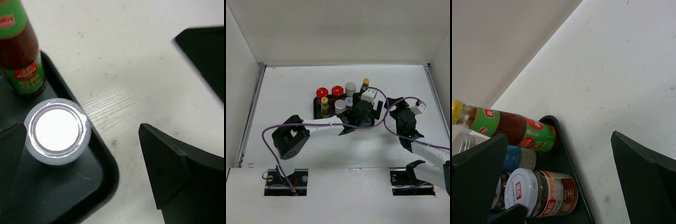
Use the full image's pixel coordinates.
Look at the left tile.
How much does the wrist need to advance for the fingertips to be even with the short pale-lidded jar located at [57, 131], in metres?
0.011 metres.
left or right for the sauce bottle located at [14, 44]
left
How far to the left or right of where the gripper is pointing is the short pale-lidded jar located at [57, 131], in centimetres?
Best guess: 2.2 centimetres left.
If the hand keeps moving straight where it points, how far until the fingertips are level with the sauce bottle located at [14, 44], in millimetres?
69 millimetres.
